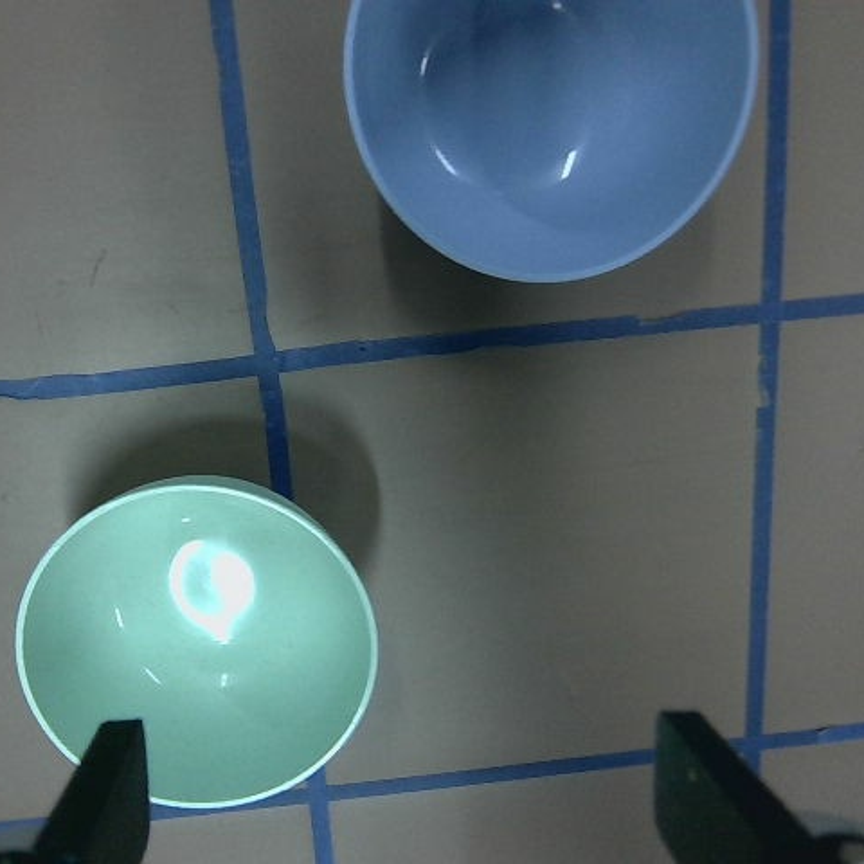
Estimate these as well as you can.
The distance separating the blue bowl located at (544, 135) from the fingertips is 0.28 m.
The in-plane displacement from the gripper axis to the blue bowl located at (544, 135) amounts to 0.08 m right and 0.16 m up.
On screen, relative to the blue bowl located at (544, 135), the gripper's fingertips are lower.
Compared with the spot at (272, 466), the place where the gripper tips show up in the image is lower.
